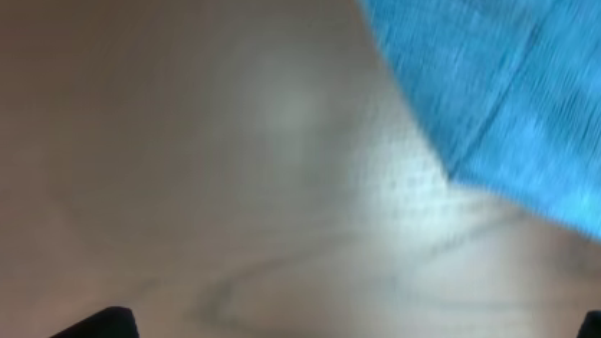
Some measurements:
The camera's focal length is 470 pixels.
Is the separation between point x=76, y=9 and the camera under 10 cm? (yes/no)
no
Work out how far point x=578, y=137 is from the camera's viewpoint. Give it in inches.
roughly 7.5 in
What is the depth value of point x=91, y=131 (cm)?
roughly 22.8 cm
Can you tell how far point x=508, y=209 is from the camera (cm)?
roughly 21.9 cm
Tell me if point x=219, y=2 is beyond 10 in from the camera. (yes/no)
no
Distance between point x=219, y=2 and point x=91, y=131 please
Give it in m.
roughly 0.091 m
